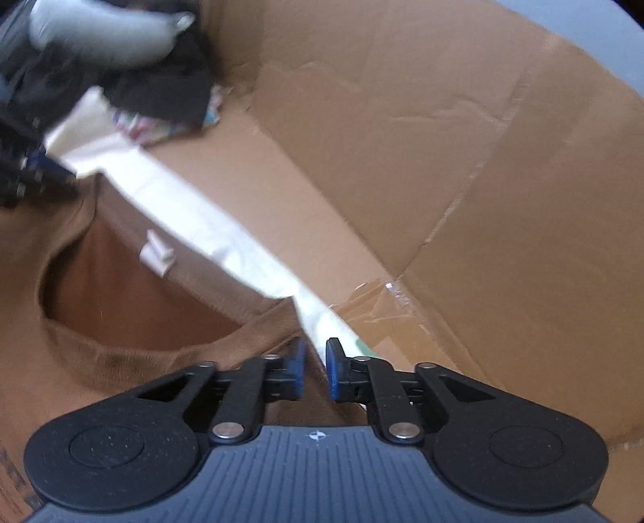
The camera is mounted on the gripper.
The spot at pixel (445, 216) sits 18.5 centimetres from the camera.
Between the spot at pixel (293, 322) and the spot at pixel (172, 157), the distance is 25.3 centimetres.
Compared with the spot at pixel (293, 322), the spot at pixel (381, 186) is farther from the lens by 8.4 centimetres.
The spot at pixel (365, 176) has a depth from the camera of 23.7 centimetres.
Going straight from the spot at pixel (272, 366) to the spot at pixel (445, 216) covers 15.3 centimetres.
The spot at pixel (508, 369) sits 16.9 centimetres from the camera.
